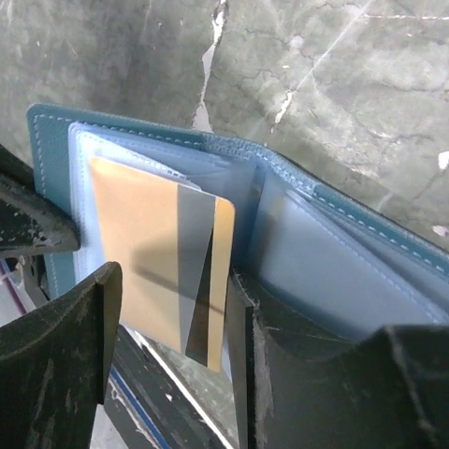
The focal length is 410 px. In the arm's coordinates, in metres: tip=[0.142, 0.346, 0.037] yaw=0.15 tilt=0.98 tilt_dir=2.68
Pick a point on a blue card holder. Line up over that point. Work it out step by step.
Blue card holder: at (319, 242)
Going straight down, the gripper lands at: (172, 273)
Offset right in the picture ≈ 0.048 m
Offset up in the picture ≈ 0.024 m
Picture right, in the arm's axes = (cos(yaw), sin(yaw)) = (cos(0.15), sin(0.15)) = (0.989, 0.149)
Picture up, in the arm's axes = (-sin(yaw), cos(yaw)) = (-0.149, 0.989)
Move = offset right × picture right + offset up × picture up = 0.048 × (0.989, 0.149) + 0.024 × (-0.149, 0.989) = (0.044, 0.031) m
New position = tip + move = (0.142, 0.346) + (0.044, 0.031) = (0.186, 0.377) m
Length of the move = √(0.044² + 0.031²) = 0.054 m
Lined up before moving (within 0.02 m)? 0.054 ≥ 0.02, so no
